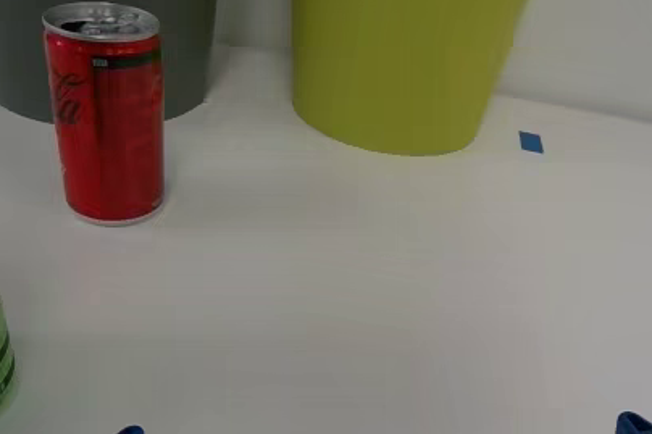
Sanity check: how long is the can really? Say it as you would aloud. one hundred twelve millimetres
